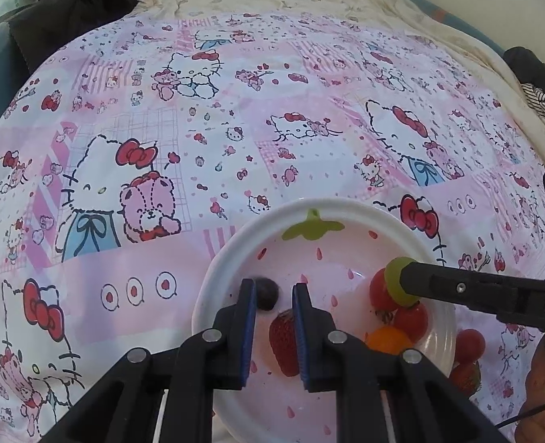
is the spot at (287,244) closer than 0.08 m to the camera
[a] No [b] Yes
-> a
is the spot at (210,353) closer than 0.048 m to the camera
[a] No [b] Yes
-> a
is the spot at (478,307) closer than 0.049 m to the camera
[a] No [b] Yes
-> a
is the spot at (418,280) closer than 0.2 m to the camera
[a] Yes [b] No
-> a
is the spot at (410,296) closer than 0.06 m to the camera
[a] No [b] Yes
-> a
